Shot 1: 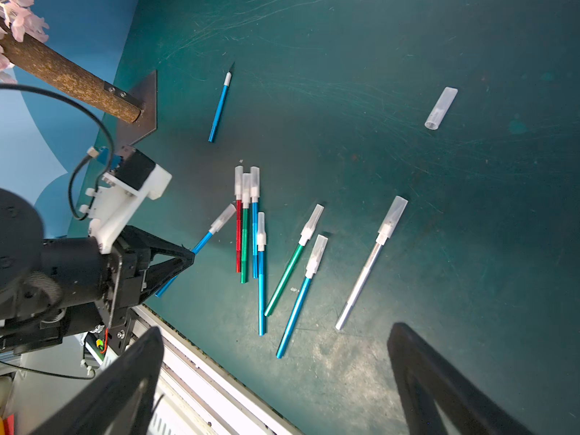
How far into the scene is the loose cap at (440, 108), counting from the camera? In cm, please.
About 25.6 centimeters.

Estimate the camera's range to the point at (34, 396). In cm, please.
About 52.3 centimeters.

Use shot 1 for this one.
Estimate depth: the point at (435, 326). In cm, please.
About 23.9 centimeters.

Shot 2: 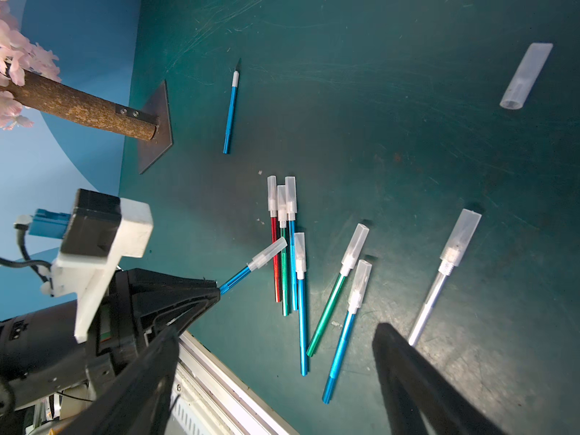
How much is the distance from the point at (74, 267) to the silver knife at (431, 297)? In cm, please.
About 26.1 centimeters.

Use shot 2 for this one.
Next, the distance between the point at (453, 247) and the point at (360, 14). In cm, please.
About 22.7 centimeters.

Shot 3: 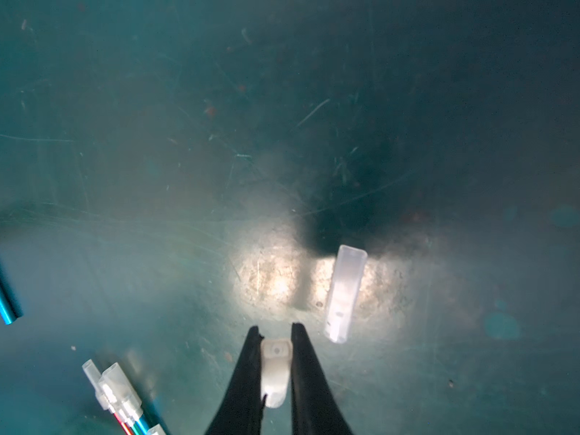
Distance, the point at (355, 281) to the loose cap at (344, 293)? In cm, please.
About 0.7 centimeters.

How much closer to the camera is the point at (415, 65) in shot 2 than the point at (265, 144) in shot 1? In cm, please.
12.6 centimeters.

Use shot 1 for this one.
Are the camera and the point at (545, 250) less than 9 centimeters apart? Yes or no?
No.

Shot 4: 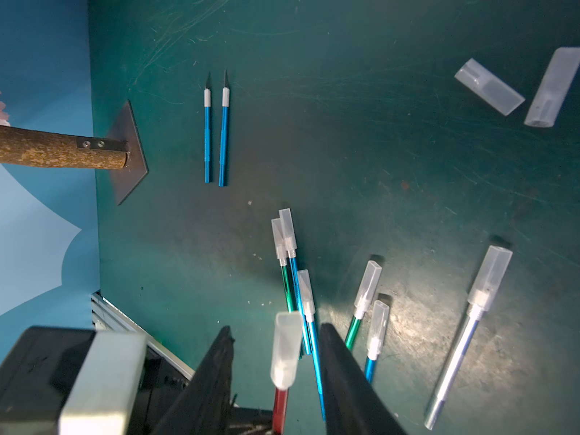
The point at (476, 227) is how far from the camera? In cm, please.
About 18.2 centimeters.

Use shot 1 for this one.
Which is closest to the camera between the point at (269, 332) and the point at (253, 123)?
The point at (269, 332).

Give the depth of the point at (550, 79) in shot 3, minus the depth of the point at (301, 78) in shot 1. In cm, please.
-26.0 centimeters.

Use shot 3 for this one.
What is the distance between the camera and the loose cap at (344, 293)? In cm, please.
About 11.3 centimeters.

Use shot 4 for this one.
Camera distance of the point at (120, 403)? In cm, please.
About 8.9 centimeters.

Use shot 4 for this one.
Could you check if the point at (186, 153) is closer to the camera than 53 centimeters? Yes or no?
Yes.

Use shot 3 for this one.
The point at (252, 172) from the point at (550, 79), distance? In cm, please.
About 10.0 centimeters.

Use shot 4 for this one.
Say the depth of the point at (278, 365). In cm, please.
About 11.2 centimeters.

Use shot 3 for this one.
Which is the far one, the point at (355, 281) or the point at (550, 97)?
The point at (355, 281).

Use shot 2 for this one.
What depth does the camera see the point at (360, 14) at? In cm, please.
About 24.8 centimeters.

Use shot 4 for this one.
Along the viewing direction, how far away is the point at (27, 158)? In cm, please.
About 32.0 centimeters.

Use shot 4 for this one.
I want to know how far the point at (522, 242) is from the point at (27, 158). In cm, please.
About 55.9 centimeters.

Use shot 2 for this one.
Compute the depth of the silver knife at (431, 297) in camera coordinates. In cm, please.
About 21.3 centimeters.

